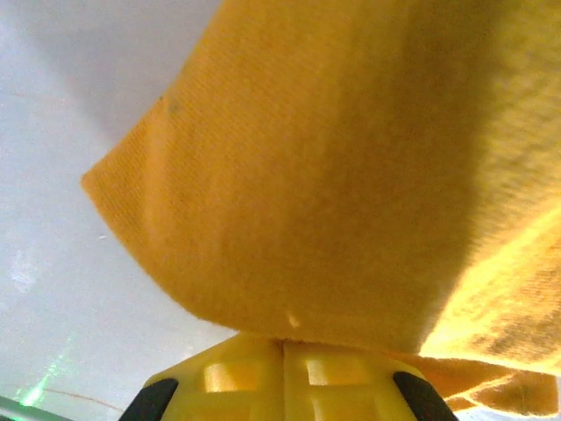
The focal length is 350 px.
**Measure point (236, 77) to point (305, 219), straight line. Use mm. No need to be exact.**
approximately 28 mm

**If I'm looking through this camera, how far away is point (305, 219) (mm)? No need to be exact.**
approximately 65 mm

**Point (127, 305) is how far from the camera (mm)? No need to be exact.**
approximately 89 mm

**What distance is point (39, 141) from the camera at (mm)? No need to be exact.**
approximately 66 mm

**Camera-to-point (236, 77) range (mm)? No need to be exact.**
approximately 56 mm

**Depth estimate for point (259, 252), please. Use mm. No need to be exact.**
approximately 68 mm

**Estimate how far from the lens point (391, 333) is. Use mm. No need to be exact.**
approximately 72 mm

